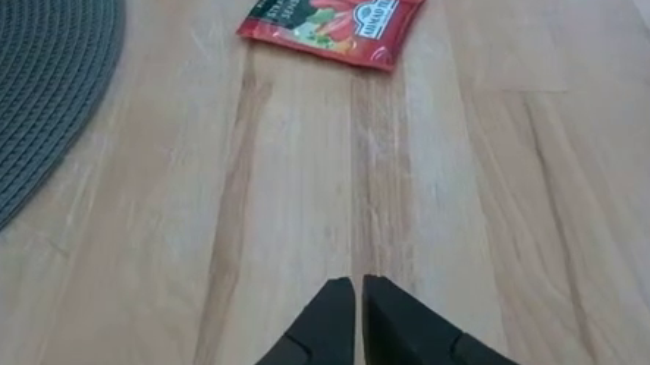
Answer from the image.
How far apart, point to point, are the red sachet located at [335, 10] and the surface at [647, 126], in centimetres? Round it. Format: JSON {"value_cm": 14}
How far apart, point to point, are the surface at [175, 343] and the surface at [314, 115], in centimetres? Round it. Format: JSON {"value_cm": 10}
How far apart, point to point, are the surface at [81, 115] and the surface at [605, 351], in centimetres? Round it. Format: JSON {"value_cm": 21}
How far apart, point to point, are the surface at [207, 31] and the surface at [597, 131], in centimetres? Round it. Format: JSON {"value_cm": 18}
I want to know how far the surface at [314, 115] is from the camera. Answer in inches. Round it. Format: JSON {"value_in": 8}
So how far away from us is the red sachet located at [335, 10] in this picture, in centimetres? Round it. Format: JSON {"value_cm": 23}
